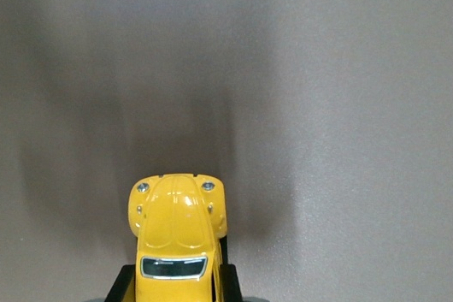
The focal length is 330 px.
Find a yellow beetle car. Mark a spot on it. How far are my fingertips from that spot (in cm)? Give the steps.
Where the fingertips would meet: pixel (179, 280), depth ~ 16.4 cm
Yellow beetle car: pixel (177, 210), depth ~ 14.4 cm
Ahead = object depth - fingertip depth = 14.4 - 16.4 = -2.0 cm
Right of the fingertips ~ 0.0 cm
Down from the fingertips ~ -3.8 cm
Straight-line distance = sqrt(ahead**2 + right**2 + down**2) = sqrt((-2.0)**2 + 0.0**2 + (-3.8)**2) = 4.3 cm
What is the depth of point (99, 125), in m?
0.167
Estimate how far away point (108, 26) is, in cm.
16.1
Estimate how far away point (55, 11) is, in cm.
16.3
